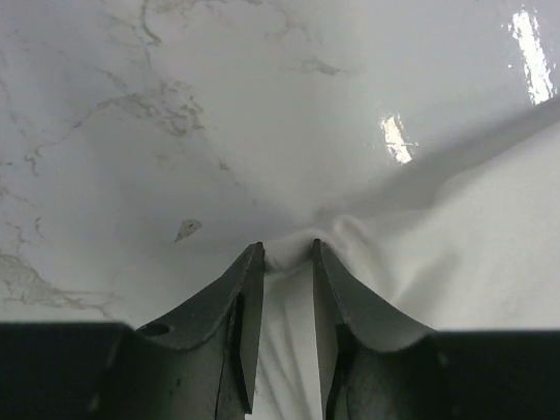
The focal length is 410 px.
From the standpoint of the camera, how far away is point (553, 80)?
0.491ft

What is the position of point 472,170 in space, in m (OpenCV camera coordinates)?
(0.076, -0.016, 0.157)

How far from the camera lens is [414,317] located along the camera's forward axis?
0.173 meters

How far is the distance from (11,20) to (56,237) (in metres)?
0.071

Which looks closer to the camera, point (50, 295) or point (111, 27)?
point (111, 27)

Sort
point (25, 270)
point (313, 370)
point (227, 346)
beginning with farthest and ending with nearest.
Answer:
point (313, 370)
point (25, 270)
point (227, 346)

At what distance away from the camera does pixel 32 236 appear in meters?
0.144

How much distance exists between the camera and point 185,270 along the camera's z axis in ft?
0.509

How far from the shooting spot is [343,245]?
0.522 ft

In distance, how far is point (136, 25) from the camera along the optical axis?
0.421 ft

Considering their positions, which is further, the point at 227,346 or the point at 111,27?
the point at 111,27

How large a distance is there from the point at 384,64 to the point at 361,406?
0.380 feet

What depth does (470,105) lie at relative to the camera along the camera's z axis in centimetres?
14.9

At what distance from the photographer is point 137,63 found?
132mm

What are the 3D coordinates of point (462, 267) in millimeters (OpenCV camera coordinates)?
(77, 24, 169)

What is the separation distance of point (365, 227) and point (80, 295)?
0.111m

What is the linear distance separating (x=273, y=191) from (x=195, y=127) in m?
0.036

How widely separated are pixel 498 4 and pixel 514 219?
8.4 centimetres

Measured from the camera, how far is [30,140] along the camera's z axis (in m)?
0.135

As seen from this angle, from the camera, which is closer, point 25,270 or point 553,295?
point 25,270

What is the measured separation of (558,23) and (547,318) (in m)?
0.127

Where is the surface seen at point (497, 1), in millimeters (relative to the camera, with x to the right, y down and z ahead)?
(77, -74, 139)

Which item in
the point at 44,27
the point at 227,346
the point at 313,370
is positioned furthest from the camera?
the point at 313,370
